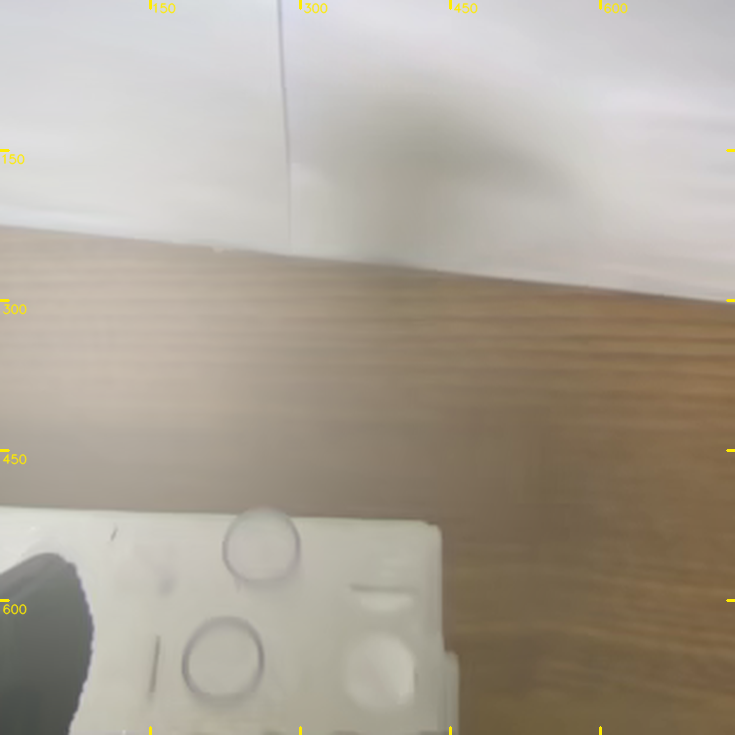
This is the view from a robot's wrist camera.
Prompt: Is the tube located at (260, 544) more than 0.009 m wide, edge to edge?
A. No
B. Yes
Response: B

